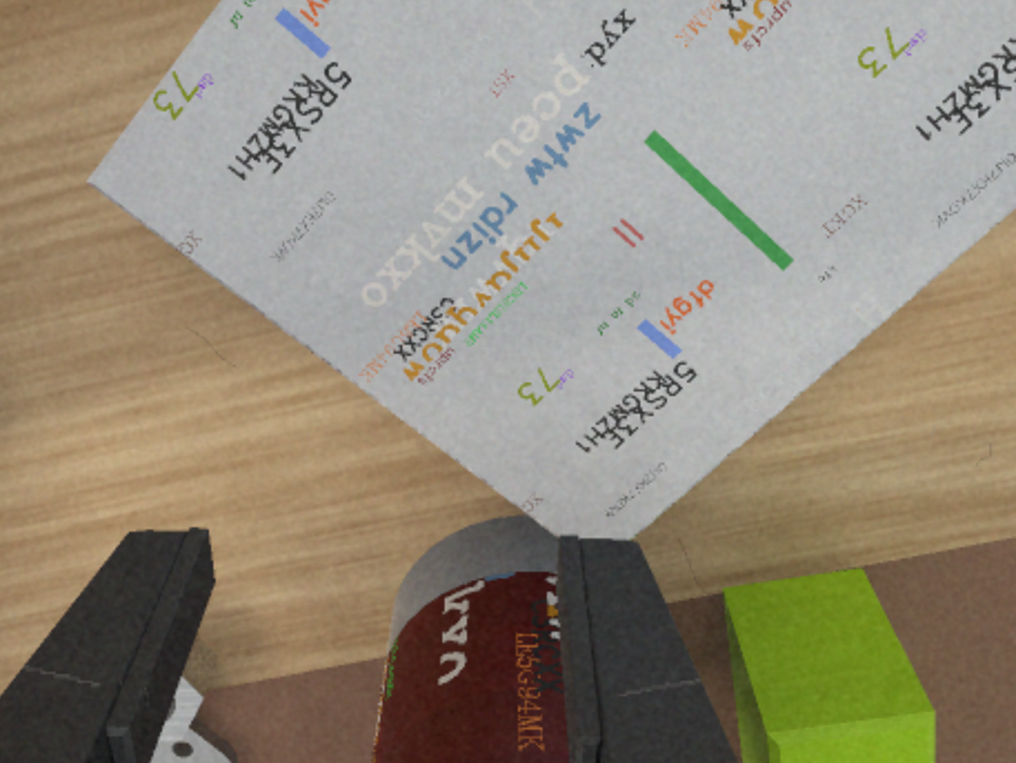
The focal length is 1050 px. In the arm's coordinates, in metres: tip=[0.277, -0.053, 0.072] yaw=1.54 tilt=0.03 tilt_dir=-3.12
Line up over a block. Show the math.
Block: at (832, 728)
Spot straight below the gripper: (408, 408)
Error right in the picture ≈ 0.059 m
Error up in the picture ≈ -0.044 m
Picture right, in the arm's axes = (cos(yaw), sin(yaw)) = (cos(1.54), sin(1.54)) = (0.031, 1.000)
Picture up, in the arm's axes = (-sin(yaw), cos(yaw)) = (-1.000, 0.031)
Move = error right × picture right + error up × picture up = 0.059 × (0.031, 1.000) + (-0.044) × (-1.000, 0.031) = (0.046, 0.058) m
New position = tip + move = (0.277, -0.053) + (0.046, 0.058) = (0.323, 0.005) m
Length of the move = √(0.046² + 0.058²) = 0.074 m
Lined up to begin with (within 0.02 m)? 0.074 ≥ 0.02, so no
